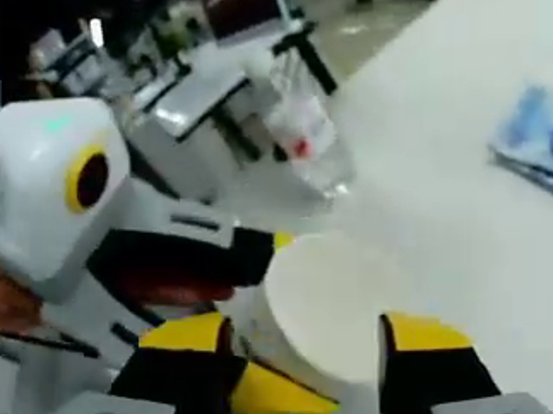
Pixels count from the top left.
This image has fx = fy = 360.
Please report the distance between the lens and the spot at (386, 201). I need it in meters.
0.350 meters.
what is distance between the spot at (35, 219) and the spot at (278, 129)
I need it in meters.
0.274 meters.
I need the actual distance from the spot at (386, 201) to the spot at (341, 29), not the on-screen one. I need it in meters.
3.913 meters.
closer to camera: the spot at (434, 204) or the spot at (278, 129)?
The spot at (434, 204).
